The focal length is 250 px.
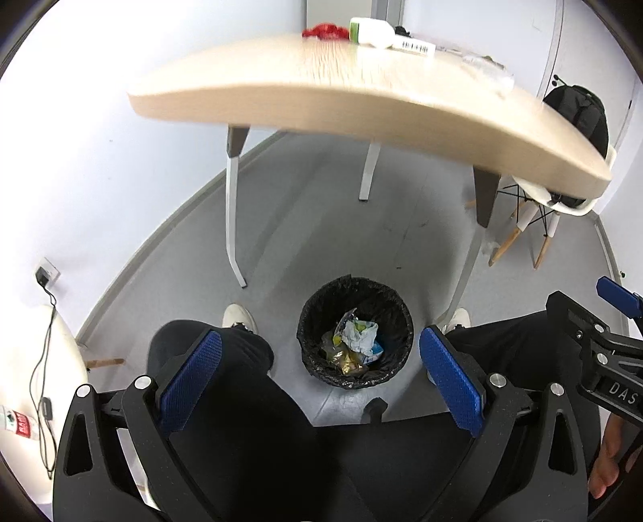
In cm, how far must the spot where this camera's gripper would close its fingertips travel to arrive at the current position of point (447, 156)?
10.7

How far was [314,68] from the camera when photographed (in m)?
0.097

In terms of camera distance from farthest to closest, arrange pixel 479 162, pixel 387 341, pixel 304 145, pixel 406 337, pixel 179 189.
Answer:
1. pixel 304 145
2. pixel 179 189
3. pixel 387 341
4. pixel 406 337
5. pixel 479 162

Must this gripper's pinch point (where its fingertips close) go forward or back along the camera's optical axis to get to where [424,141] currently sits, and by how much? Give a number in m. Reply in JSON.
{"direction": "back", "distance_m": 0.043}

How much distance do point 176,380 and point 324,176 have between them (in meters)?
1.264

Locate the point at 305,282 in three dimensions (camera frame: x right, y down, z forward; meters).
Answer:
(-0.048, 0.064, 0.882)

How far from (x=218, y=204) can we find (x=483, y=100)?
46.64 inches

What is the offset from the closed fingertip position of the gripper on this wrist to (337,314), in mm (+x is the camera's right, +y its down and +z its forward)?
(52, 105, 549)

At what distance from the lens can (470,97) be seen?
0.300 feet

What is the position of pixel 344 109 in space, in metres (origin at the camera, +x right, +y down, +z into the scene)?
(0.010, -0.063, 0.085)

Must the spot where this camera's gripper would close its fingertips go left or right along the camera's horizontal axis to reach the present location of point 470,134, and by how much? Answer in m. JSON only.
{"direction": "right", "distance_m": 0.063}

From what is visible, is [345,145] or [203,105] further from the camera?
[345,145]

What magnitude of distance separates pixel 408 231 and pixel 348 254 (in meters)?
0.306

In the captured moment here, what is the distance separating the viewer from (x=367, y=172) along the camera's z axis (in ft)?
3.226

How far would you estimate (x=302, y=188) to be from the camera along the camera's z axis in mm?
1170

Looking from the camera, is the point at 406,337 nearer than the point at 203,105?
No

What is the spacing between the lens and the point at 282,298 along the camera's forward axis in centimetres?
84.7

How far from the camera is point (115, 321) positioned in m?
0.754

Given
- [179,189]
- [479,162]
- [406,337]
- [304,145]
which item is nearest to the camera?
[479,162]

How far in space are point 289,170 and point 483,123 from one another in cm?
128.8

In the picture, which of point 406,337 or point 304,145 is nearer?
point 406,337

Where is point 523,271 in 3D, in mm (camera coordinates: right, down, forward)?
(1021, 35, 921)

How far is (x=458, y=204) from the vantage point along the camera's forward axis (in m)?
1.151

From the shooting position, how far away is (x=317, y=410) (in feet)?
2.098

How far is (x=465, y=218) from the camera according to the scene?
1091 millimetres

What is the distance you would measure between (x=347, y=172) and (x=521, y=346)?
46.32 inches

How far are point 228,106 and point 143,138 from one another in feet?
3.013
